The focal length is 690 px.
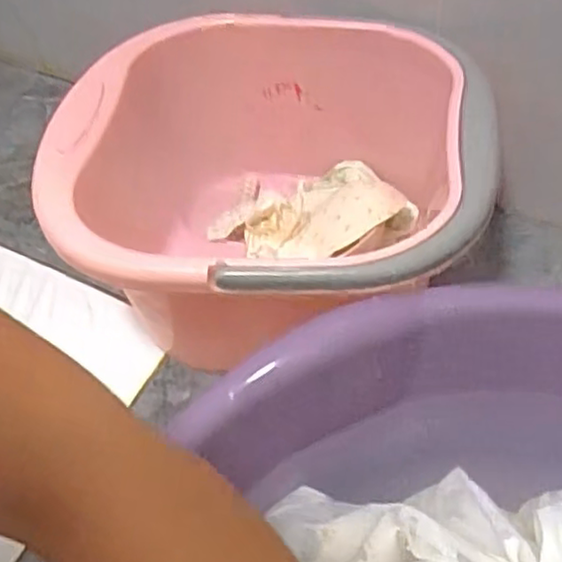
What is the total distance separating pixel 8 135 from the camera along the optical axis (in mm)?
1011

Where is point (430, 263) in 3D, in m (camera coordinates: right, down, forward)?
(0.109, -0.013, 0.502)

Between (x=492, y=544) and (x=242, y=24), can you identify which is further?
(x=242, y=24)

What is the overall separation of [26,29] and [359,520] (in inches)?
37.29

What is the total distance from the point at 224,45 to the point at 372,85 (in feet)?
0.524

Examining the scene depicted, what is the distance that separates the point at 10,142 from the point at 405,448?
75.6 centimetres

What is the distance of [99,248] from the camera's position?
537mm

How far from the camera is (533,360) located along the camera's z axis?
0.501 meters

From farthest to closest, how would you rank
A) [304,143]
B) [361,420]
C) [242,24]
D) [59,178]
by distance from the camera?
[304,143] → [242,24] → [59,178] → [361,420]

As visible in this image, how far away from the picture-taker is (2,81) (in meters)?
1.138

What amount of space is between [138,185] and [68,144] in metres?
0.188

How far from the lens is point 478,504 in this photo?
1.612 ft

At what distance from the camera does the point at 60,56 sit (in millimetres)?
1089

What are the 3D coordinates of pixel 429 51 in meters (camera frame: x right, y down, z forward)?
(0.141, -0.217, 0.648)

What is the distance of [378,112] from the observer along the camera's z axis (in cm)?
72.7

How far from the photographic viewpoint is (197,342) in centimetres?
63.3

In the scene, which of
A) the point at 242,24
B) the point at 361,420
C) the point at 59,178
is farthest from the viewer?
the point at 242,24

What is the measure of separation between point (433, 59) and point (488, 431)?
34.9 cm

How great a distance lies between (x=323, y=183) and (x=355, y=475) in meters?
0.372

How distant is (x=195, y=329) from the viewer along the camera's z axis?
0.628 meters

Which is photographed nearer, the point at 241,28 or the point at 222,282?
the point at 222,282

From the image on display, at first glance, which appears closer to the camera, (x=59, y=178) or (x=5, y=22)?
(x=59, y=178)

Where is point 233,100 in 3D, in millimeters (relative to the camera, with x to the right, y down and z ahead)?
(-53, -201, 761)
